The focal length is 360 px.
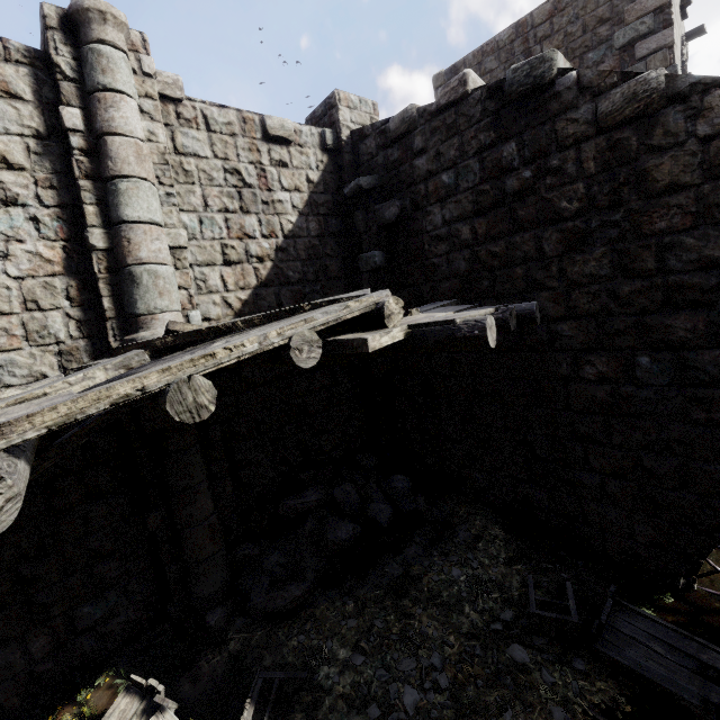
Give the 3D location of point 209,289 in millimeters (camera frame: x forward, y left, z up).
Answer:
(6512, 2717, 1272)

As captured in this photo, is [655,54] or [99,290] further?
[655,54]

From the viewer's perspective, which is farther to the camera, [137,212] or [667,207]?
[137,212]

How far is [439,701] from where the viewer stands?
423cm

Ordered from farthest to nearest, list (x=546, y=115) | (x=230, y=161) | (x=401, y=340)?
(x=230, y=161) → (x=546, y=115) → (x=401, y=340)

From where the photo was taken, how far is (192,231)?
6.34 metres

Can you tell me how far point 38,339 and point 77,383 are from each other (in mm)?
3365

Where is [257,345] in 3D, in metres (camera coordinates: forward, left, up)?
(2.57, 0.74, 0.10)

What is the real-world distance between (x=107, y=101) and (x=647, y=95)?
7.07 metres

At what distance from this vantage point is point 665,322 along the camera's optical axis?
4547 millimetres

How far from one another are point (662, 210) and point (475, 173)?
2754 millimetres

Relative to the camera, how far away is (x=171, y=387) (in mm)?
2125

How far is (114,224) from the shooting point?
5246 millimetres

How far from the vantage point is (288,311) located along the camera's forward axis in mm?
4215

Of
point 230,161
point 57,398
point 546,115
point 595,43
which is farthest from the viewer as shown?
point 595,43

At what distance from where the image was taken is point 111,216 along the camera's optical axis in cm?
522

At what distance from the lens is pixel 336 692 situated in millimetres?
4535

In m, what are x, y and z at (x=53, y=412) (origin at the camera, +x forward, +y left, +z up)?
(1.87, 1.59, -0.27)

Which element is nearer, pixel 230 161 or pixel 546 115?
pixel 546 115

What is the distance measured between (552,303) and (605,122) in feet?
7.74

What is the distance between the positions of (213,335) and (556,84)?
571 cm

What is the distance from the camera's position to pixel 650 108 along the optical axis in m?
4.26

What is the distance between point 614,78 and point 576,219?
1.66 m
